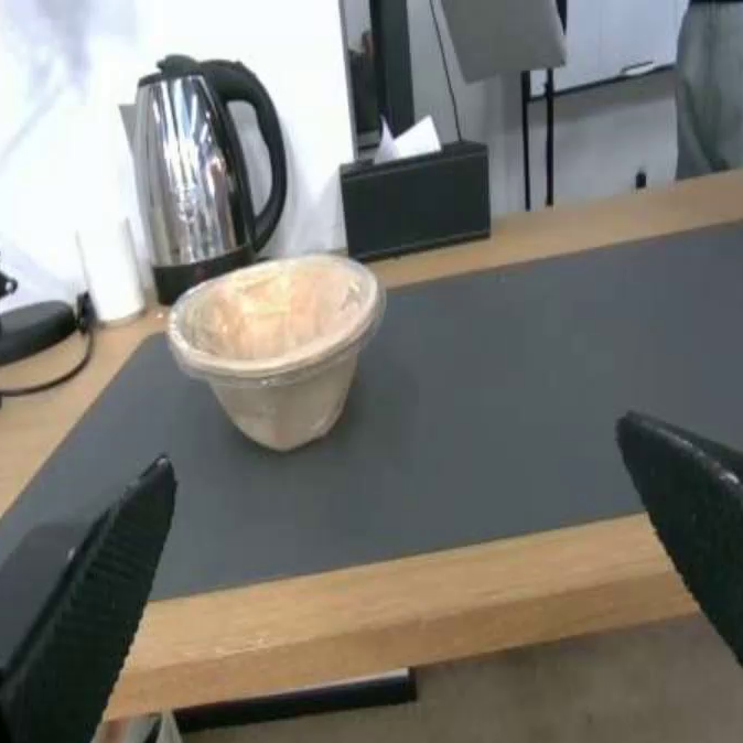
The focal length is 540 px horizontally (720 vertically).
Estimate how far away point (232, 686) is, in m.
0.231
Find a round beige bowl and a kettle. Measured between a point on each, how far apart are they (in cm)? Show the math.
Round beige bowl: at (272, 332), depth ≈ 45.4 cm
Kettle: at (203, 227), depth ≈ 69.8 cm
Gap in the image plane ≈ 17.7 cm
Depth gap = 69.8 - 45.4 = 24.4 cm
Straight-line distance = √(gap in the image plane² + depth gap²) = √(17.7² + 24.4²) = 30.1 cm
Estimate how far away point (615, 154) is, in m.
2.732
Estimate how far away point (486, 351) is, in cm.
42.5
